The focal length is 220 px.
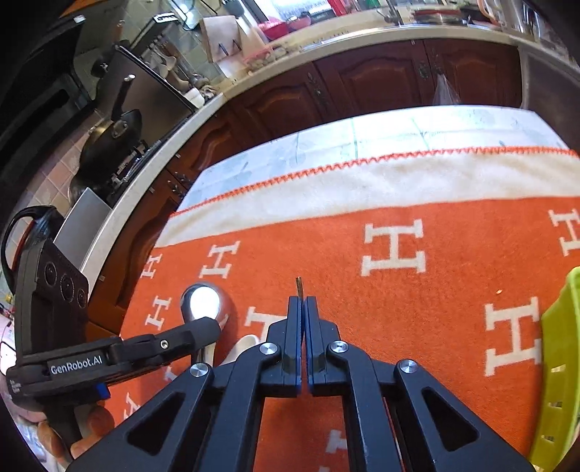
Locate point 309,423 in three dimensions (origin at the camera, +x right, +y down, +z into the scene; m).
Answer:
(0.005, 0.100, 0.098)

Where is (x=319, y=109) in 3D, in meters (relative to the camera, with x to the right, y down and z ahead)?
(0.069, -0.475, 0.653)

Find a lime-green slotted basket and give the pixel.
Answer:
(558, 363)

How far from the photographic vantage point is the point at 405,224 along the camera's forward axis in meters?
0.145

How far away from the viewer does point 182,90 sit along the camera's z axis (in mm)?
700

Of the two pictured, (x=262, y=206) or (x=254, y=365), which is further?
(x=262, y=206)

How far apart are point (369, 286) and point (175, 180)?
0.546 meters

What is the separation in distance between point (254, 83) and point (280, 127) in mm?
200

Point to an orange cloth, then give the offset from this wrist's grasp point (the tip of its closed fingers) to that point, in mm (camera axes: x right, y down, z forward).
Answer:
[453, 236], offset (101, -44, -6)

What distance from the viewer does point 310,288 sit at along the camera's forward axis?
15.1cm

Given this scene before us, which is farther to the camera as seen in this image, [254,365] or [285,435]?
[285,435]

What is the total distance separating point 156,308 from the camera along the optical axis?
0.723 feet

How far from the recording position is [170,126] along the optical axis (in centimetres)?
68.8

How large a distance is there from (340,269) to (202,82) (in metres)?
1.059

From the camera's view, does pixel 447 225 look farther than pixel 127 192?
No

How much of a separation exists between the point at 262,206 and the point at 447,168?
18.6cm

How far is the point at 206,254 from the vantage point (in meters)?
0.229

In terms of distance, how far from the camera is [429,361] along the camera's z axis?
3.62 inches

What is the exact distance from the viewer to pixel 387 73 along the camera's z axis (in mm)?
494
